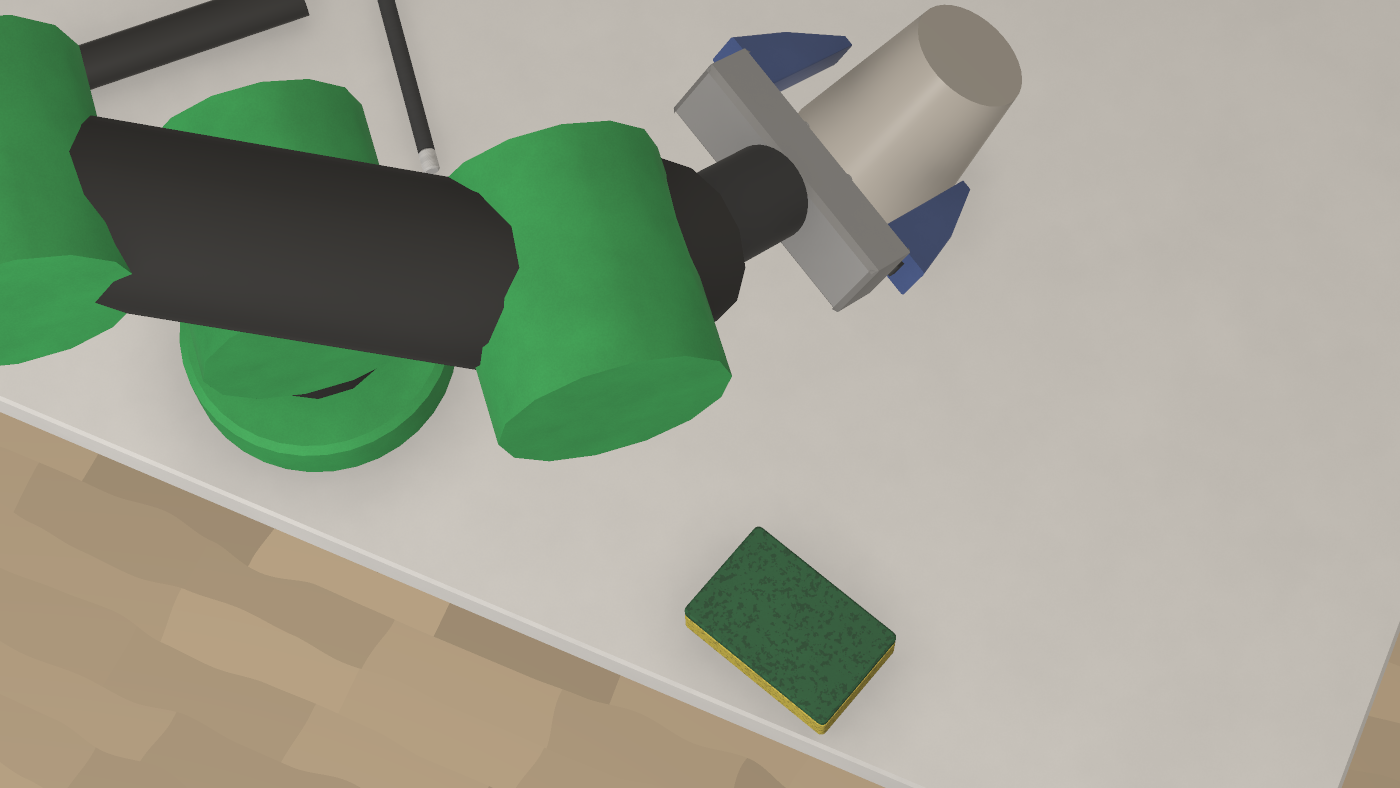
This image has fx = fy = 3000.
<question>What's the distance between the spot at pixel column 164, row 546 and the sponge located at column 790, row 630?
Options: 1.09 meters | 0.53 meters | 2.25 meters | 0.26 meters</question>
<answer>1.09 meters</answer>
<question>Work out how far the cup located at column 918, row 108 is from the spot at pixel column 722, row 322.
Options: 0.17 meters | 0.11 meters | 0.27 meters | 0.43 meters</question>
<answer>0.17 meters</answer>
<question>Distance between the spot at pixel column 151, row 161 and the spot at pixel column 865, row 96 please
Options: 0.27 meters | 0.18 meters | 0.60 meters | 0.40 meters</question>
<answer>0.40 meters</answer>
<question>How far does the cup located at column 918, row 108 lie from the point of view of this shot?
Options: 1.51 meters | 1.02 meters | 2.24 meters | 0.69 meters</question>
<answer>1.51 meters</answer>
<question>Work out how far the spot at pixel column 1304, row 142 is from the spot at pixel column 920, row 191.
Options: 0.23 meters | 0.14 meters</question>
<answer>0.23 meters</answer>
